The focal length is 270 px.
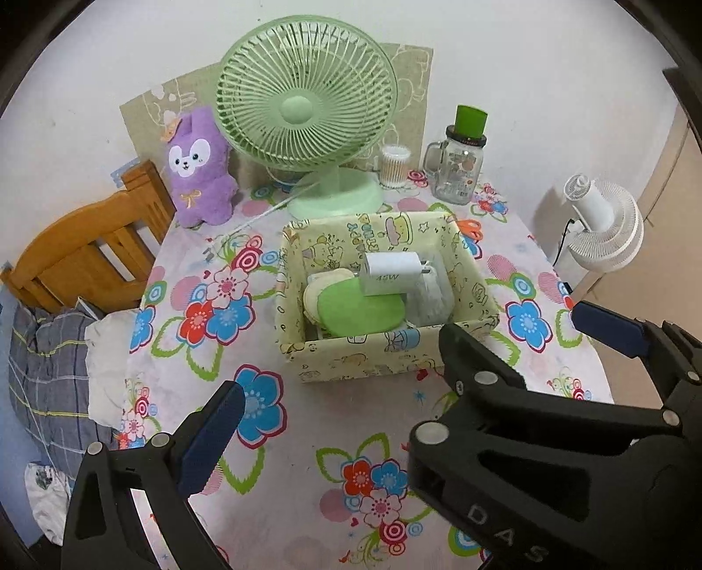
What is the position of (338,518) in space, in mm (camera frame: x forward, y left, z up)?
(206, 16, -209)

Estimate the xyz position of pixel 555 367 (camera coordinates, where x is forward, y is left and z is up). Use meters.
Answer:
(0.282, -0.270, -0.082)

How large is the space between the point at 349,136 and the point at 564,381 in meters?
0.41

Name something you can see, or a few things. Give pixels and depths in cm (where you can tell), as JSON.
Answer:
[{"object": "yellow patterned box", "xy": [351, 362], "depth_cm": 23.0}, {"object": "green fan", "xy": [307, 110], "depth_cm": 22.2}, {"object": "wooden chair", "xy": [88, 250]}, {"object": "green-and-cream oval case", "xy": [358, 309], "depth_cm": 27.8}]

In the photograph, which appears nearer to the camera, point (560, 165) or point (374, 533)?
point (374, 533)

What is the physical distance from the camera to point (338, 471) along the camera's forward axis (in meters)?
0.23

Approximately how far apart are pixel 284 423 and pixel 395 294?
0.18 meters

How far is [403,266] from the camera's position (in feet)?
0.86

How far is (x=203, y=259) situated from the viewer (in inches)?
15.39

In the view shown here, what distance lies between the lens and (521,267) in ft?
1.23

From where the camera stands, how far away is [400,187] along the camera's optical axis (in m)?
0.48

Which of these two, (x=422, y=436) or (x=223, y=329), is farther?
(x=223, y=329)

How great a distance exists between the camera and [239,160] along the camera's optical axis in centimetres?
44.3

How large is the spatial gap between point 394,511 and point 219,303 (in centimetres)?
33.5

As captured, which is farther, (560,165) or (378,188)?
(560,165)

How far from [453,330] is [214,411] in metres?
0.10

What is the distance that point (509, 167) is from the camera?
541 mm

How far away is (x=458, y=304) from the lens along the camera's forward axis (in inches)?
11.05
